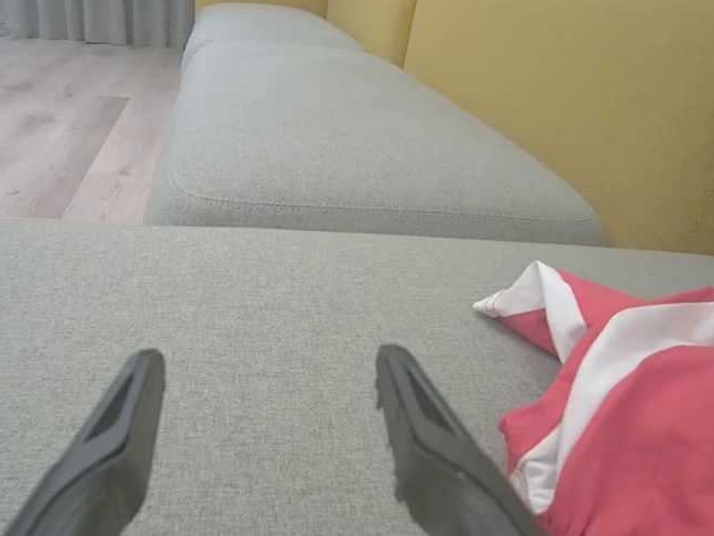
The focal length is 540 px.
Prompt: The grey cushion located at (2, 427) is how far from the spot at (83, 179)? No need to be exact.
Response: 5 ft

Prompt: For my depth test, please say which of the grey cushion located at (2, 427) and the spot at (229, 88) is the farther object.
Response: The spot at (229, 88)

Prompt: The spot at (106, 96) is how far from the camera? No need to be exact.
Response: 7 ft

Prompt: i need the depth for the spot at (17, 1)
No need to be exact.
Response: 10 ft

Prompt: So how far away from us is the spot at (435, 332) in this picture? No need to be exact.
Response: 1 ft

